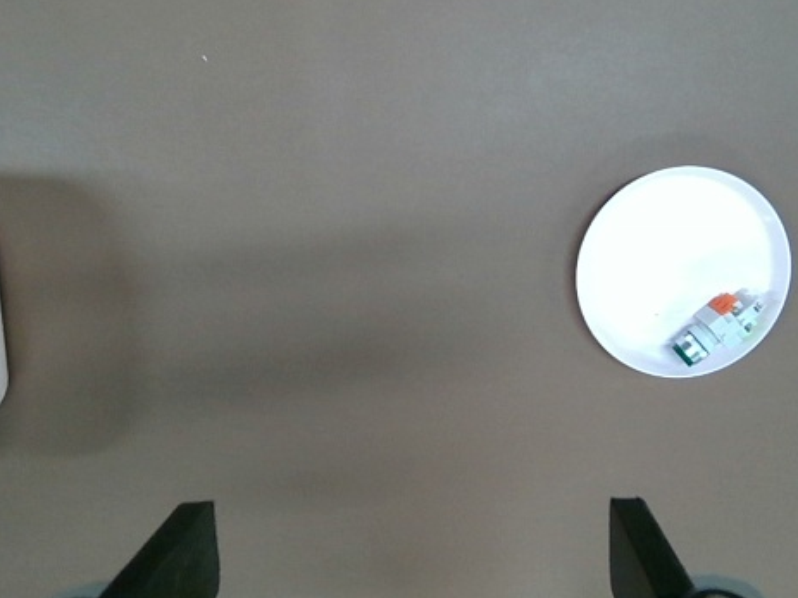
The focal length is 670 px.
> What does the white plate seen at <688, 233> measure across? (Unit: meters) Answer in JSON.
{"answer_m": 0.184}
